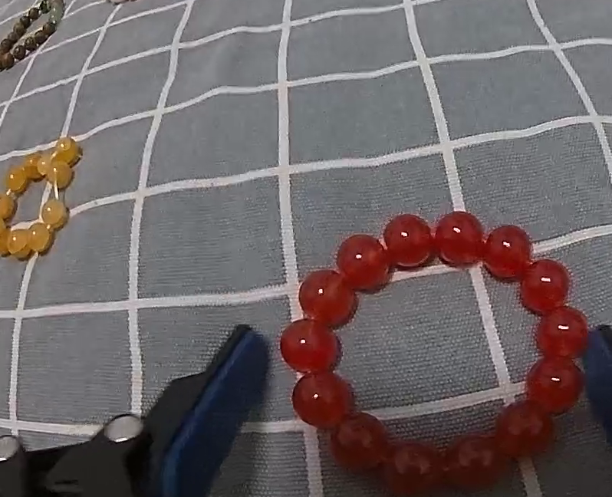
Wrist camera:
Q: How far would I have to move to get from the spot at x=290, y=163 to the checked bedspread @ x=570, y=57 in a straight line? I need it in centimeters.
A: 10.4 cm
Q: The spot at x=478, y=430 is how far from the camera? I need it in centimeters.
A: 9.7 cm
Q: Which lies at the greater depth: the spot at x=345, y=403 or the checked bedspread @ x=570, y=57?
A: the checked bedspread @ x=570, y=57
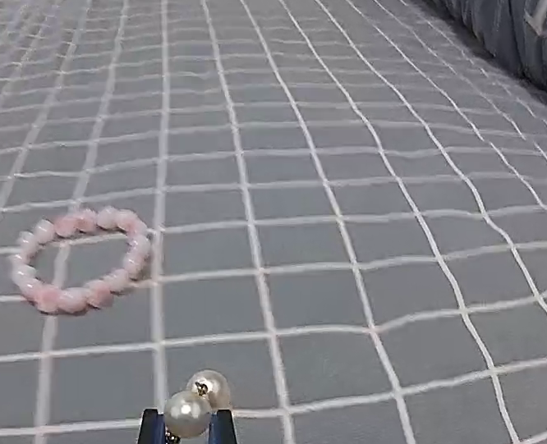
Q: How far would I have to move to get from the spot at x=105, y=256 to the spot at x=530, y=76 in a straight line? I need it in centimeters.
A: 51.2 cm
Q: The spot at x=248, y=329 is how far from the camera? I need it in centimeters.
A: 21.9 cm
Q: Which lies at the greater depth: the spot at x=164, y=361 or the spot at x=517, y=139?
A: the spot at x=517, y=139
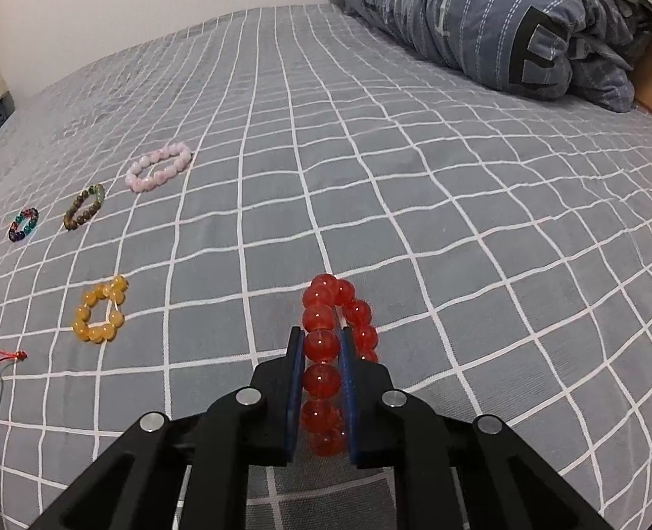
Q: How far would I have to move to get from the spot at x=200, y=480 to the spot at x=494, y=162 in a straight line? I need it in centimeters.
A: 27.8 cm
Q: The spot at x=494, y=162 is how far from the camera? I need it in centimeters.
A: 22.6 cm
Q: Which lies at the greater depth: the spot at x=375, y=395 or the spot at x=392, y=339?
A: the spot at x=392, y=339
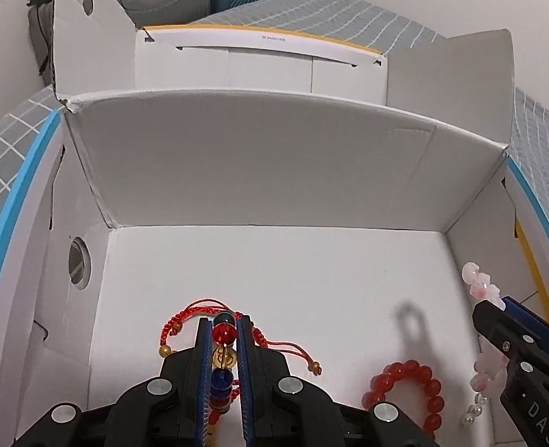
Q: How far would I have to move to get from the spot at x=393, y=158 to the open white cardboard box @ x=250, y=167 in a straight line? I need it in centimeters.
A: 10.3 cm
Q: The spot at x=243, y=91 is how far from the camera? I need it in centimeters.
A: 15.8 cm
Q: Which lies at the greater depth: the spot at x=147, y=347 or the spot at x=480, y=221?
A: the spot at x=480, y=221
